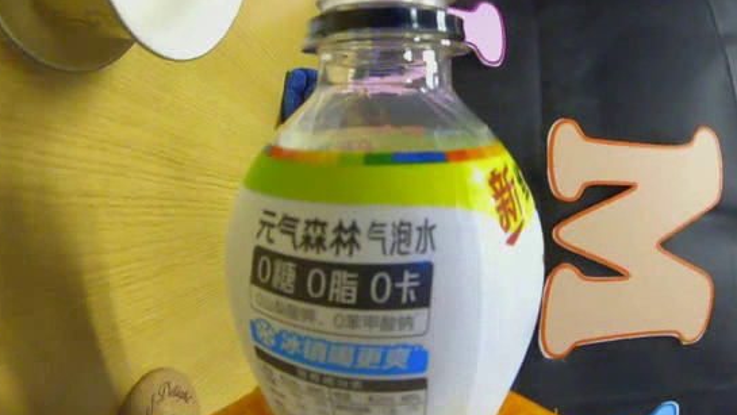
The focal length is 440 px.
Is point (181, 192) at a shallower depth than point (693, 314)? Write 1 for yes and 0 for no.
1

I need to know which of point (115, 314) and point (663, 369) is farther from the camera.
Point (663, 369).

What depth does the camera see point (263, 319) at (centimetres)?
7.2 centimetres.

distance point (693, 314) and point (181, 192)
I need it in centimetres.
76.3 centimetres.

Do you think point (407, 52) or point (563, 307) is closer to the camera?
Point (407, 52).

